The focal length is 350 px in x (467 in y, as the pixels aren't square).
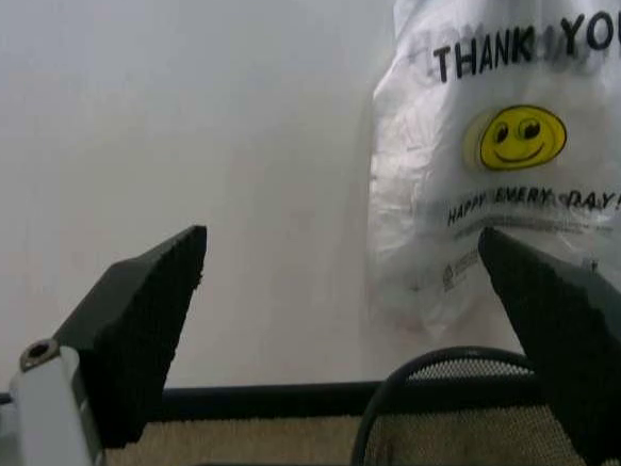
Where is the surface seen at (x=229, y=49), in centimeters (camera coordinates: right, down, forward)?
(-9.6, -16.4, 41.2)

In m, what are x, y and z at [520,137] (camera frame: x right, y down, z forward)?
(0.261, -0.089, 0.424)

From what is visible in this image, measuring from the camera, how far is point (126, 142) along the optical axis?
17.30 inches

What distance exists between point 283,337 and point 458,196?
29.1cm

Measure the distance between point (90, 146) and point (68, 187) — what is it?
2.16 inches

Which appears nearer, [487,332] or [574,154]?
[574,154]

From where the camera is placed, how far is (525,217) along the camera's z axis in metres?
0.440

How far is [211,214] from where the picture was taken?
1.540ft

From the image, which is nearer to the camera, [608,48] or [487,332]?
[608,48]

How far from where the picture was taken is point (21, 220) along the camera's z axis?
465 millimetres

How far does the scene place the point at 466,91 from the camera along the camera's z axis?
385 millimetres

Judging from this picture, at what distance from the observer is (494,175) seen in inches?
17.20

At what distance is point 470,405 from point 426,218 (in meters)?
0.315

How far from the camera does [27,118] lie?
0.428m

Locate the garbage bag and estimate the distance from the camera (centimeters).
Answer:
[506, 171], 43.7 centimeters

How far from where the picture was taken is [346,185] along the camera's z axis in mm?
462

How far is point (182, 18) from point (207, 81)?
0.057m
